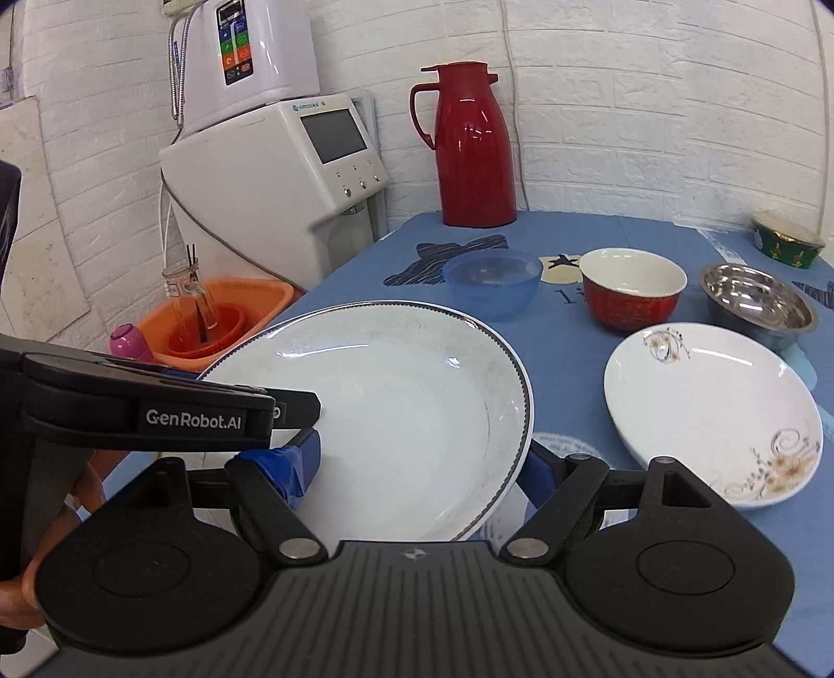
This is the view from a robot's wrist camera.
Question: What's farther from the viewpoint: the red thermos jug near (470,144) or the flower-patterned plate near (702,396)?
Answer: red thermos jug

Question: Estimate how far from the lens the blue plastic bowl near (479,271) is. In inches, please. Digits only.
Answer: 16.3

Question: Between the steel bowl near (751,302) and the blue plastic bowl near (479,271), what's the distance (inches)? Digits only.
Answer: 12.3

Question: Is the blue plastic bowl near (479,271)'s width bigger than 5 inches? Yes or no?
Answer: No.

